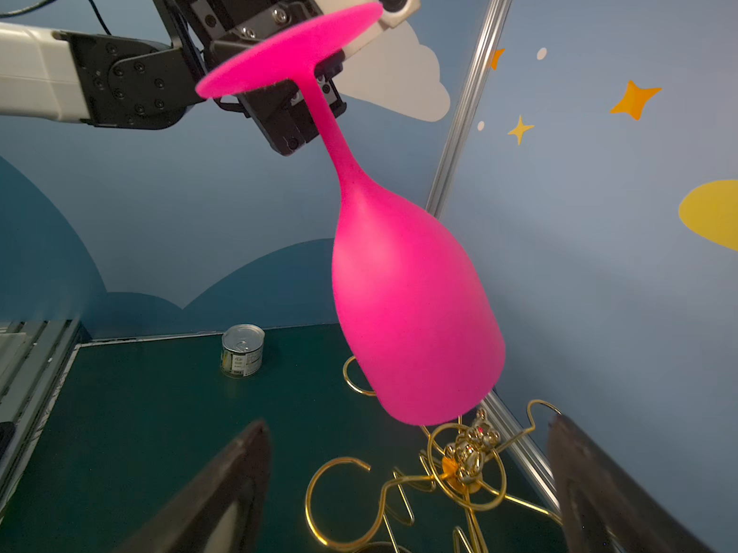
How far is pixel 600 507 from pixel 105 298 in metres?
0.84

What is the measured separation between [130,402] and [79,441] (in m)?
0.07

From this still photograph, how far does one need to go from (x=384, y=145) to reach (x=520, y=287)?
16.46 inches

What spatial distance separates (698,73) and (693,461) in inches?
18.36

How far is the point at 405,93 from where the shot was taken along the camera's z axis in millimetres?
674

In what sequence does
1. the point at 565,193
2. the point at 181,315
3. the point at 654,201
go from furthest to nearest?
the point at 181,315
the point at 565,193
the point at 654,201

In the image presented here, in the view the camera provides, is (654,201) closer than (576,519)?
No

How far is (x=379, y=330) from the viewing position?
0.15m

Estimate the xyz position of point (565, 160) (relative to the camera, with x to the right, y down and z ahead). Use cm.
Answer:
(34.7, -19.1, 51.5)

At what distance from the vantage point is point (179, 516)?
0.07 m

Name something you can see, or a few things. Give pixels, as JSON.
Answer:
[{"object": "pink wine glass", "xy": [417, 312]}, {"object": "wine glass rack", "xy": [466, 453]}]

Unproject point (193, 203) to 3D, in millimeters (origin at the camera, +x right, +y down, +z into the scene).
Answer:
(-338, -137, 654)

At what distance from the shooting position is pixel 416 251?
0.469 feet

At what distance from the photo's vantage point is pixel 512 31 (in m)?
0.61

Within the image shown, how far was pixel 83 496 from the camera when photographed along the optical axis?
466 mm

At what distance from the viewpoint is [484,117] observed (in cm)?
68.8

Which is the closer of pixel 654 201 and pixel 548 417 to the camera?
pixel 654 201

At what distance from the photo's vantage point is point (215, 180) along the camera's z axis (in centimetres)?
64.5
